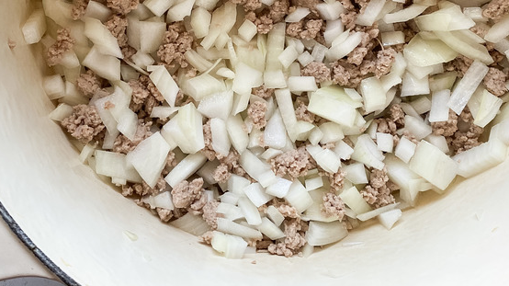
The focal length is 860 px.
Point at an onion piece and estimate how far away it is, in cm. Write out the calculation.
Pixel: (427, 51)
Edges: (402, 50), (456, 54)
Span in the image = √((456 − 402)² + (54 − 50)²) = 54 px
Real span ≈ 2.2 cm
Distance = focal length × real span / span in the image = 860 × 2.2 / 54 = 35.0 cm
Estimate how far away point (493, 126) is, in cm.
34.7
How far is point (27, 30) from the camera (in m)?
0.335
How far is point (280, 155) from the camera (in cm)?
35.2
